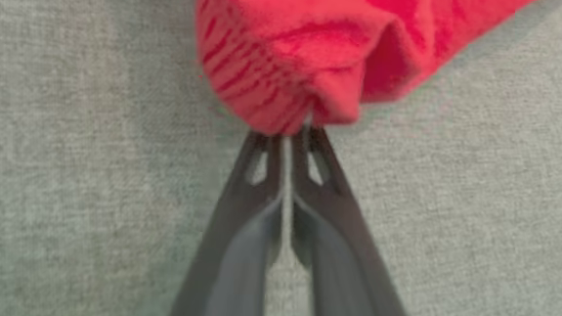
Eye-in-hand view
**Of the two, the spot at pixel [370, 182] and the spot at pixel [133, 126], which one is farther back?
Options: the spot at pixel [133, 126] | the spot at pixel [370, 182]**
the spot at pixel [370, 182]

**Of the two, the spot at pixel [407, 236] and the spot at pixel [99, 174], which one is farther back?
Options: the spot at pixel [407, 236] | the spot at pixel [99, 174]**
the spot at pixel [407, 236]

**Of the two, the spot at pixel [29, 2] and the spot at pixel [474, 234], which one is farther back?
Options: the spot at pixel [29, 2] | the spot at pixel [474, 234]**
the spot at pixel [474, 234]

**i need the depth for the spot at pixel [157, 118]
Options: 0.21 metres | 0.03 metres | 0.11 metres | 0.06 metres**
0.11 metres

